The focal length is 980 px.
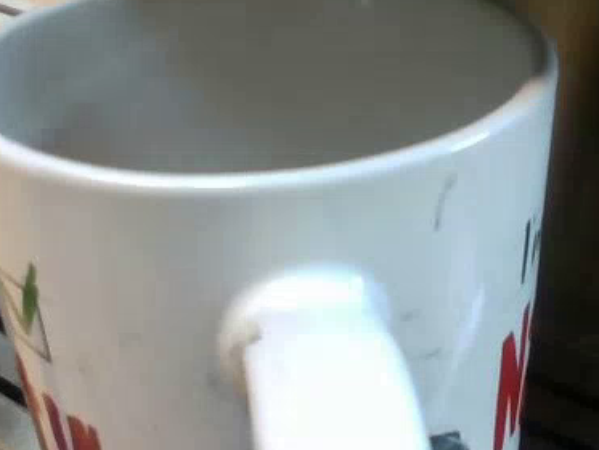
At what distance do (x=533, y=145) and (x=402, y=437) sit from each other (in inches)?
2.00

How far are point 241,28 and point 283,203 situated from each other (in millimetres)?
72

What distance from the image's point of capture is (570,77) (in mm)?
215

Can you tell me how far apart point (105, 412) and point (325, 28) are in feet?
0.26

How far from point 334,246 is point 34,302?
1.51 inches

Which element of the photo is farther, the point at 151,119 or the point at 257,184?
the point at 151,119

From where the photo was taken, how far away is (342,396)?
0.09 metres

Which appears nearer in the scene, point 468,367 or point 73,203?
point 73,203

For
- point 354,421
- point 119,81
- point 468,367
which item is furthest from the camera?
point 119,81

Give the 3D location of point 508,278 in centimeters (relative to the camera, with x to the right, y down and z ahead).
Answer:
(2.8, 0.7, 13.0)

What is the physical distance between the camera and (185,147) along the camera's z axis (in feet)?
0.58

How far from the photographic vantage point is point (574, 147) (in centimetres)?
22.3

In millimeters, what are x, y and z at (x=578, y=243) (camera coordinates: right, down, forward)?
(67, 4, 235)

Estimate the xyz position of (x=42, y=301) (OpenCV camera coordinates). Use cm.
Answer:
(-3.1, 0.9, 11.8)

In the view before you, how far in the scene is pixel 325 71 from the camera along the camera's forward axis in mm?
171

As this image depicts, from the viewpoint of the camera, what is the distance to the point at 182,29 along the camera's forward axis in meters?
0.17

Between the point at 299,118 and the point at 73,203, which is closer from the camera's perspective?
the point at 73,203

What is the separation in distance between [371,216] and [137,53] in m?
0.07

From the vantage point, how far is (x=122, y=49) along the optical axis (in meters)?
0.17

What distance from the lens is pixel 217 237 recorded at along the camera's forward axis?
10.5 cm

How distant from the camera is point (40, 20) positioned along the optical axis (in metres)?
0.15

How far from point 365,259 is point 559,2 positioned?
0.12 meters

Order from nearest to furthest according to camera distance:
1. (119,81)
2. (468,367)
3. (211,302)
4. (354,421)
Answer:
(354,421) → (211,302) → (468,367) → (119,81)
